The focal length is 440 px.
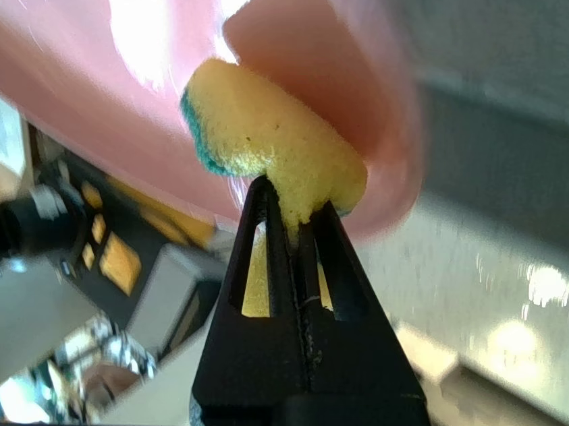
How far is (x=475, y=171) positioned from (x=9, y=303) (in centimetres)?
157.8

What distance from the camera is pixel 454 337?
0.308 meters

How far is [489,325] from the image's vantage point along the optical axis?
0.290 metres

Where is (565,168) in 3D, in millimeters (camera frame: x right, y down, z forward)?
(141, -23, 231)

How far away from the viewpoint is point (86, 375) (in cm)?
189.8

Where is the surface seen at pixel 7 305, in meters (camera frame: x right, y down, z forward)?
(-0.933, 0.311, 1.385)

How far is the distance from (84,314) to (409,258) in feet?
5.715

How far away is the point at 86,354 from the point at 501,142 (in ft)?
7.271

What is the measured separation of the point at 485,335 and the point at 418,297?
0.151 feet

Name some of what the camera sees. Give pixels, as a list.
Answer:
- yellow sponge (271, 137)
- large salmon-pink plate (94, 63)

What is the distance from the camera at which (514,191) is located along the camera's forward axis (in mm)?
251

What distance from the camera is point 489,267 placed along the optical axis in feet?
0.910

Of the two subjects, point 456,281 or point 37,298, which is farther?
point 37,298

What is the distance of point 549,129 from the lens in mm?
226

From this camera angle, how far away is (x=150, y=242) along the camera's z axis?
19.04 inches

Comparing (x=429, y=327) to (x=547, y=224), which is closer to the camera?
(x=547, y=224)

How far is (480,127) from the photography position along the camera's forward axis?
0.244 metres

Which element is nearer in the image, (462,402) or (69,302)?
(462,402)
